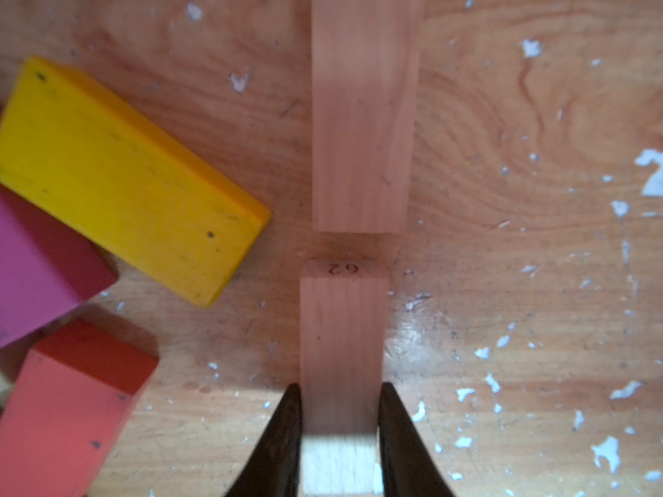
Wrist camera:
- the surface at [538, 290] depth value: 9.2 cm
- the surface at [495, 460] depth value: 11.4 cm
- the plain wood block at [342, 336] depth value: 8.1 cm
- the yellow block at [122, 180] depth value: 6.9 cm
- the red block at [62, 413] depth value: 8.6 cm
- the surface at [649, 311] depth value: 9.5 cm
